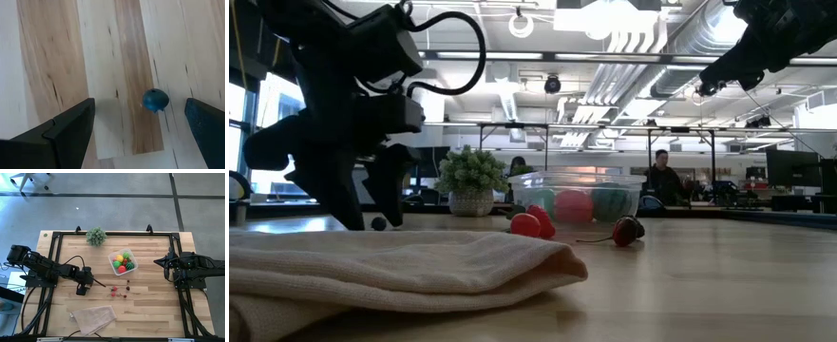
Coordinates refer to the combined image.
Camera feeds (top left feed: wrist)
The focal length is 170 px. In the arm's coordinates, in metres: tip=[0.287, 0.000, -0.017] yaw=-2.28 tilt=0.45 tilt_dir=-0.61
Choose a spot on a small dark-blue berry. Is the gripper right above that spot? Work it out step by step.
Small dark-blue berry: at (155, 99)
Going straight down, the gripper lands at: (144, 106)
Gap right in the picture ≈ 0.007 m
Gap up in the picture ≈ 0.004 m
Picture right, in the arm's axes = (cos(yaw), sin(yaw)) = (cos(-2.28), sin(-2.28)) = (-0.651, -0.759)
Picture up, in the arm's axes = (-sin(yaw), cos(yaw)) = (0.759, -0.651)
Move = gap right * picture right + gap up * picture up = 0.007 * (-0.651, -0.759) + 0.004 * (0.759, -0.651) = (-0.002, -0.008) m
Target = tip + move = (0.287, 0.000) + (-0.002, -0.008) = (0.285, -0.008) m
Length of the move = sqrt((-0.002)^2 + (-0.008)^2) = 0.008 m
Lined up (within 0.02 m)? 0.008 < 0.02, so yes
